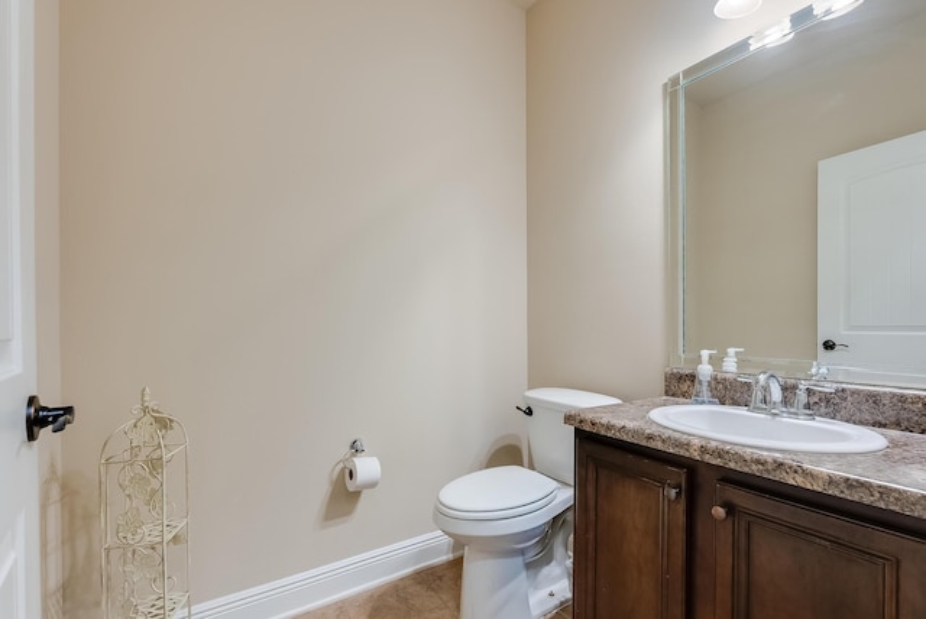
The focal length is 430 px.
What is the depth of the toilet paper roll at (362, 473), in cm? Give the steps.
Opposite edges: (343, 473), (381, 473)
Actual size ≈ 14.6 cm
Size in pixels = 381 - 343 = 38 px
Depth = focal length × actual size / size in pixels = 430 × 14.6 / 38 = 165.2 cm
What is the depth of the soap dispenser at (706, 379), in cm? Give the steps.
Opposite edges: (703, 349), (705, 404)
Actual size ≈ 18.0 cm
Size in pixels = √((705 - 703)² + (404 - 349)²) = 55 px
Depth = focal length × actual size / size in pixels = 430 × 18.0 / 55 = 140.7 cm
